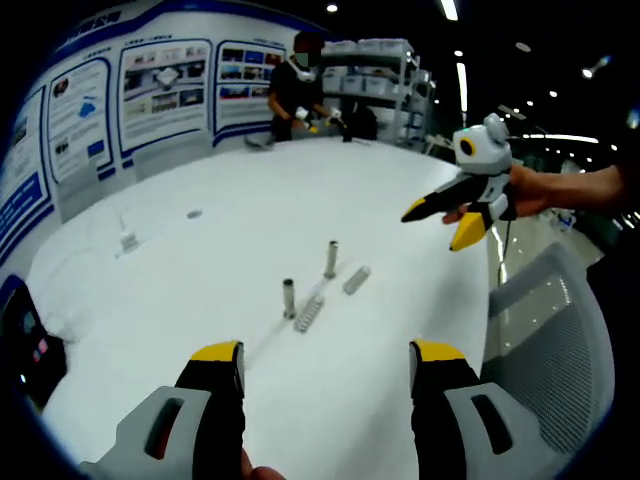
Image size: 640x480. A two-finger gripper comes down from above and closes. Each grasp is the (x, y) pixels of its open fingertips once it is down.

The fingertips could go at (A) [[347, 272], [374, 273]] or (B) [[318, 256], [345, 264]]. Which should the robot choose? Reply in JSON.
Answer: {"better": "B", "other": "misses"}

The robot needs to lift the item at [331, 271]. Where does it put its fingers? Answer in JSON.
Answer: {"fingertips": [[312, 258], [349, 265]]}

